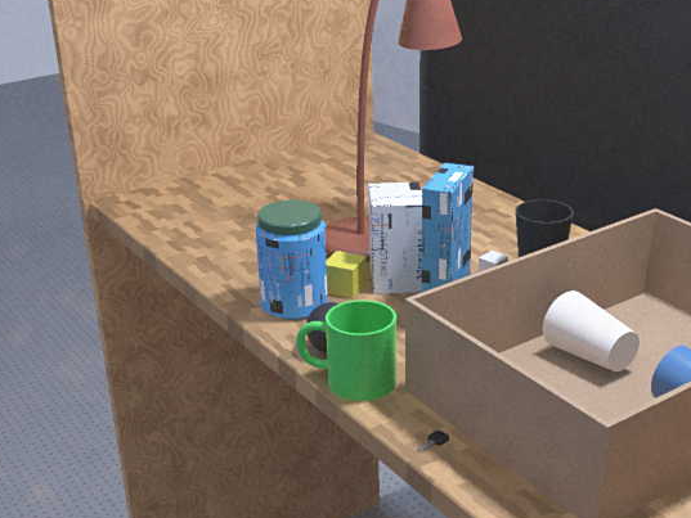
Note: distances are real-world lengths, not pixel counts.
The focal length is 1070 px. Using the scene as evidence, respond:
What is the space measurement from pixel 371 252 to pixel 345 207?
0.26 m

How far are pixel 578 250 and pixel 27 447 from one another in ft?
5.89

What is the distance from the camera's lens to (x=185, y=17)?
1.73m

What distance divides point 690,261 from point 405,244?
0.36 metres

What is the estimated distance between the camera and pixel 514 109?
187.1cm

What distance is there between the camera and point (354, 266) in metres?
1.42

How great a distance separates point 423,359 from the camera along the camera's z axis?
117.7 centimetres

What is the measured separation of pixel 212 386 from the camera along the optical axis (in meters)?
2.03

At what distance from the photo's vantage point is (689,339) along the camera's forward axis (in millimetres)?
1305

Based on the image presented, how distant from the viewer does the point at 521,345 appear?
1305mm

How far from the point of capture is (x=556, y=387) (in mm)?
1220

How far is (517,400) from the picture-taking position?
41.42 inches

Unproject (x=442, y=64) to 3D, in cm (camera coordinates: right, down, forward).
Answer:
(18.0, -36.2, 200.6)

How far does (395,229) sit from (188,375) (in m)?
0.74

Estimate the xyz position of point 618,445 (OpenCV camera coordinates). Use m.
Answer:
(0.248, 0.170, 0.971)

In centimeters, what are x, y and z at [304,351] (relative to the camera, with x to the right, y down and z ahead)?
(-4.8, 10.7, 123.8)
